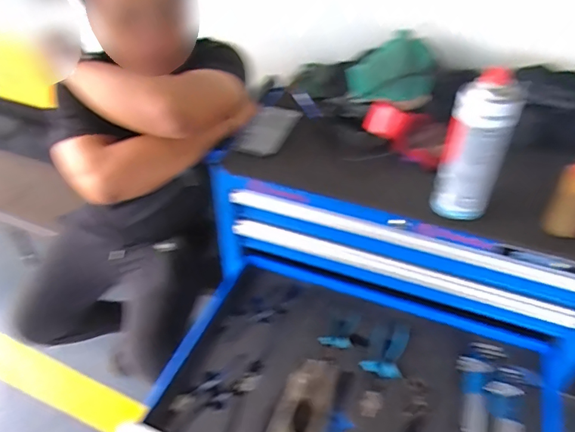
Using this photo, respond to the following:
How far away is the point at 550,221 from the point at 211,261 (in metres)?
0.830

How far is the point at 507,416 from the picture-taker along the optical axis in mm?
725

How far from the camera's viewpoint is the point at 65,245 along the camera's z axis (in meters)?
1.257

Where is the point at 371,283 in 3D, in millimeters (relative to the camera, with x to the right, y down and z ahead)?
(162, 131, 886)

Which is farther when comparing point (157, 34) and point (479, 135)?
point (157, 34)

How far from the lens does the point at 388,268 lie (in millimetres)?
843

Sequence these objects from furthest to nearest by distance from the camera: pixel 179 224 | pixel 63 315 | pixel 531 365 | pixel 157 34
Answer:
pixel 63 315
pixel 179 224
pixel 157 34
pixel 531 365

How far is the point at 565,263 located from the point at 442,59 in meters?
0.500

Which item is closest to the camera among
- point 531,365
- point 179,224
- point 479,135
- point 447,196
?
point 479,135

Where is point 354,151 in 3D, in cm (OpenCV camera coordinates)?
(11.9, -11.5, 81.9)

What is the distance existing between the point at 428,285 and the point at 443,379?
0.161 meters

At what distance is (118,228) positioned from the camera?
3.754 ft

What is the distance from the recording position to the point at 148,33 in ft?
2.886

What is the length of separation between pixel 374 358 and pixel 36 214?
1278 mm

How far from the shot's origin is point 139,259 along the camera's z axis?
1.211 metres

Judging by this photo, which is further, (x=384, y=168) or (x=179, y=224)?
(x=179, y=224)

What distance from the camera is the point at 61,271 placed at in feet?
4.226

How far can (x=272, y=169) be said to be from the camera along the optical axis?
31.88 inches

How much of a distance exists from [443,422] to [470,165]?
396mm

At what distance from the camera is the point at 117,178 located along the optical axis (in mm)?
818

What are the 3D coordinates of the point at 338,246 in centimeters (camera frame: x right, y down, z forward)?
(9.5, 5.6, 85.6)

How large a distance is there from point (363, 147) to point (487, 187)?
232mm

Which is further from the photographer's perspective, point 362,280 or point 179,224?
point 179,224
